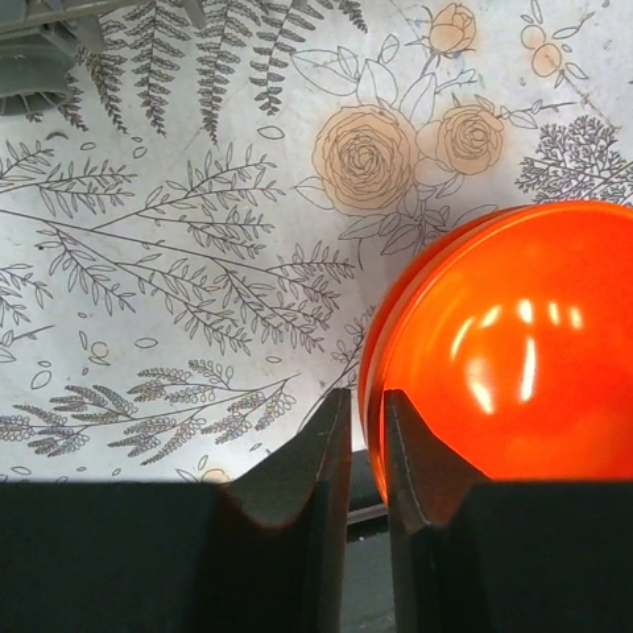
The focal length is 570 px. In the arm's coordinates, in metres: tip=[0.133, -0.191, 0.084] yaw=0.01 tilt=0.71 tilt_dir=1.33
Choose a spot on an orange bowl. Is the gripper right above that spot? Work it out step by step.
Orange bowl: pixel (551, 342)
Going straight down, the gripper lands at: (333, 334)
Error right in the image ≈ 0.065 m
Error up in the image ≈ 0.005 m
Image right, in the arm's axes = (cos(yaw), sin(yaw)) = (cos(0.01), sin(0.01)) = (1.000, 0.010)
Image up, in the arm's axes = (-sin(yaw), cos(yaw)) = (-0.010, 1.000)
Move = error right × image right + error up × image up = 0.065 × (1.000, 0.010) + 0.005 × (-0.010, 1.000) = (0.065, 0.006) m
New position = tip + move = (0.133, -0.191) + (0.065, 0.006) = (0.198, -0.185) m
Distance to move = √(0.065² + 0.006²) = 0.065 m
Lined up (within 0.02 m)? 0.065 ≥ 0.02, so no
